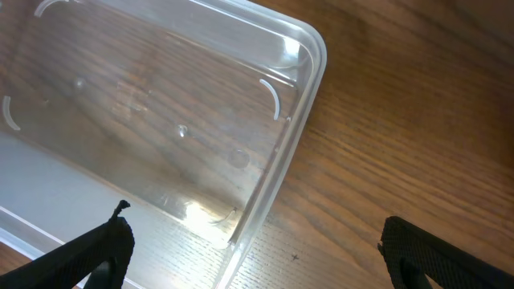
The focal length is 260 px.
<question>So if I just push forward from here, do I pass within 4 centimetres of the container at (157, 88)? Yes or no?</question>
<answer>No</answer>
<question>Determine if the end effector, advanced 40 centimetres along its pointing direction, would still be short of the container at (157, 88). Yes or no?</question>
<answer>No</answer>
